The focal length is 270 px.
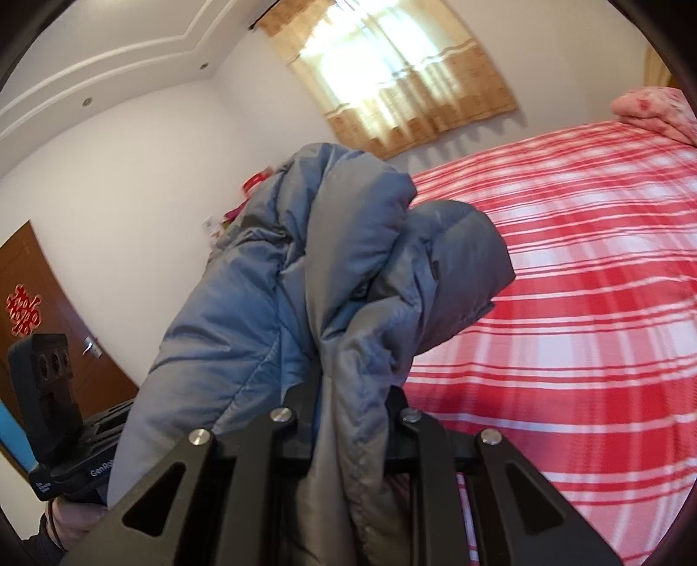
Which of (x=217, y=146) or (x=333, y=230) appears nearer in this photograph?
(x=333, y=230)

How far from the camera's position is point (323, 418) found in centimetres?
8.6

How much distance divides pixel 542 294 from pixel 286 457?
31.9 centimetres

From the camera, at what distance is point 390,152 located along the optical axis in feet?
6.450

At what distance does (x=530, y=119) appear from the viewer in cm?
125.4

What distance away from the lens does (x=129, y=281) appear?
1.535m

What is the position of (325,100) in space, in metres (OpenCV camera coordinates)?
(-0.132, -1.721, 1.875)

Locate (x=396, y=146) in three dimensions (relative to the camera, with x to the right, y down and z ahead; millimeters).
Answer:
(457, -1234, 1910)

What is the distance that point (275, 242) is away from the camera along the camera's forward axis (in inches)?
5.61

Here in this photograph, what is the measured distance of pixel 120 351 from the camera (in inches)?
56.28

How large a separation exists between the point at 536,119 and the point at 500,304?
2.039 meters

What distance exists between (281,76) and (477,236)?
110.37 inches

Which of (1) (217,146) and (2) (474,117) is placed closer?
(2) (474,117)

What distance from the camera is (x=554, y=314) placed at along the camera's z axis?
0.221m

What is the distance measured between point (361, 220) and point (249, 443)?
0.098 metres

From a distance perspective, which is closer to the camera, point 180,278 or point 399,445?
point 399,445

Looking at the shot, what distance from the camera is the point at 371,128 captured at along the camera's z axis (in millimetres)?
1903
